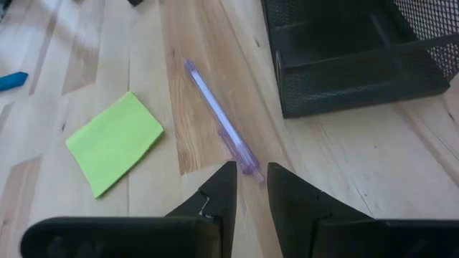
Q: Of the left or right border of the picture, which does the small blue eraser at 11,81 sit nearer to?
A: Left.
Q: Starting from the middle of the photo, should the arm slide right or left to avoid the organizer at 341,74?
A: Left.
